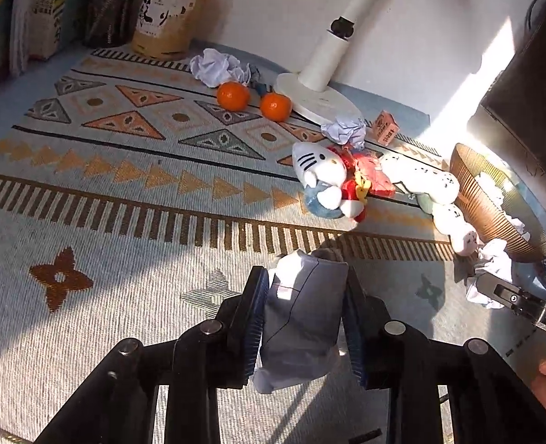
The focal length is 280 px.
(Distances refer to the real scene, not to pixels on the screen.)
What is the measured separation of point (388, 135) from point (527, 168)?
2.908 ft

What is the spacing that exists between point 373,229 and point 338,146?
0.449ft

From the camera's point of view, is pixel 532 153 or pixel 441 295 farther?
pixel 532 153

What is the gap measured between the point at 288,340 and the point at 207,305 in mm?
72

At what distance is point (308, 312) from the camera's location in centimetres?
10.6

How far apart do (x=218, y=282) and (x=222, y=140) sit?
153 mm

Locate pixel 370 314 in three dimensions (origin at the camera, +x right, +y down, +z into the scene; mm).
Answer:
(32, 31, 86)

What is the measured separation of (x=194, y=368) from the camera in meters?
0.064

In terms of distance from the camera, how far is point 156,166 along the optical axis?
214mm

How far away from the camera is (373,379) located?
2.60 inches

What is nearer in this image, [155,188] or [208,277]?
[208,277]

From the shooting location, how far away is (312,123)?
37.2cm

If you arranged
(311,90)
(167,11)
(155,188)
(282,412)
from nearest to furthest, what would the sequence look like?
(282,412), (155,188), (167,11), (311,90)

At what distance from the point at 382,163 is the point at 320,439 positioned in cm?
31.7

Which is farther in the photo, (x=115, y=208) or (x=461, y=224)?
(x=461, y=224)

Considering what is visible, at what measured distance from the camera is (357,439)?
0.131 meters

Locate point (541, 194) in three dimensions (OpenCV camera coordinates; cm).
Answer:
(133.8, -11.0, 91.6)

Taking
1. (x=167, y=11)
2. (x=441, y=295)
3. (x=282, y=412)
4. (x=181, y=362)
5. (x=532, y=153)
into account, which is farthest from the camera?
(x=532, y=153)

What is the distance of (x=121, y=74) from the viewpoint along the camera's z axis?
280 mm

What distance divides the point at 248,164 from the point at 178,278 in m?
0.135

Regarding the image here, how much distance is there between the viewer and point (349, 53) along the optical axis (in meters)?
0.444

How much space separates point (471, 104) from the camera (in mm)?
541

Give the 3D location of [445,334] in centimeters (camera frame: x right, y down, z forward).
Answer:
(15.7, 10.9, 21.1)
